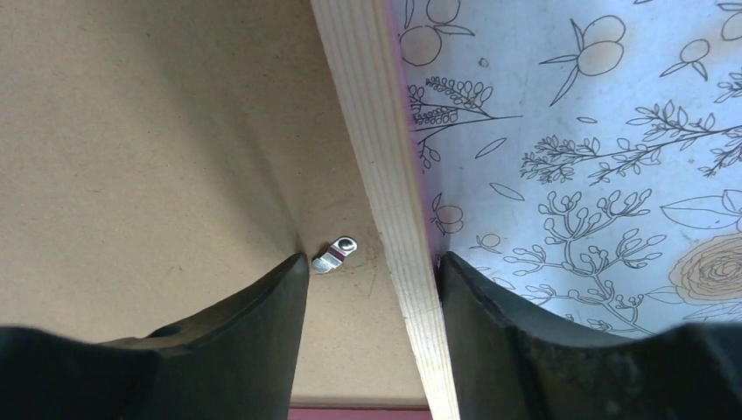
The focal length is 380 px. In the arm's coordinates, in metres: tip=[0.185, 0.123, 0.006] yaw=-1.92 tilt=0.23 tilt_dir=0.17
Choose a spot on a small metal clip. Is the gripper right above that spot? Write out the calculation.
Small metal clip: pixel (341, 248)
Spot straight below the gripper: (372, 260)
Error right in the picture ≈ -0.011 m
Error up in the picture ≈ 0.008 m
Picture right, in the arm's axes = (cos(yaw), sin(yaw)) = (cos(-1.92), sin(-1.92)) = (-0.342, -0.940)
Picture up, in the arm's axes = (-sin(yaw), cos(yaw)) = (0.940, -0.342)
Move = error right * picture right + error up * picture up = -0.011 * (-0.342, -0.940) + 0.008 * (0.940, -0.342) = (0.011, 0.008) m
New position = tip + move = (0.185, 0.123) + (0.011, 0.008) = (0.196, 0.131) m
Length of the move = sqrt(0.011^2 + 0.008^2) = 0.014 m
Lined up (within 0.02 m)? 0.014 < 0.02, so yes
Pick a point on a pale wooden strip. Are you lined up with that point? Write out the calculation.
Pale wooden strip: pixel (351, 21)
Spot straight below the gripper: (372, 260)
Error right in the picture ≈ -0.003 m
Error up in the picture ≈ 0.087 m
Picture right, in the arm's axes = (cos(yaw), sin(yaw)) = (cos(-1.92), sin(-1.92)) = (-0.342, -0.940)
Picture up, in the arm's axes = (-sin(yaw), cos(yaw)) = (0.940, -0.342)
Move = error right * picture right + error up * picture up = -0.003 * (-0.342, -0.940) + 0.087 * (0.940, -0.342) = (0.083, -0.027) m
New position = tip + move = (0.185, 0.123) + (0.083, -0.027) = (0.268, 0.096) m
Length of the move = sqrt(0.083^2 + (-0.027)^2) = 0.087 m
Lined up (within 0.02 m)? 0.087 >= 0.02, so no
